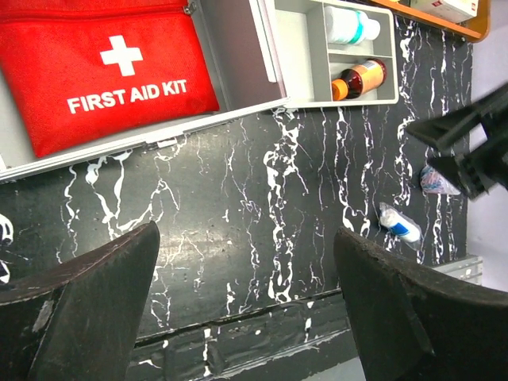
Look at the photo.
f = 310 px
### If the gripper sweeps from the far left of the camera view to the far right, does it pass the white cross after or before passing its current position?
before

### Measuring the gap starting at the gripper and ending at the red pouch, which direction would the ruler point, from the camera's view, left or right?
left

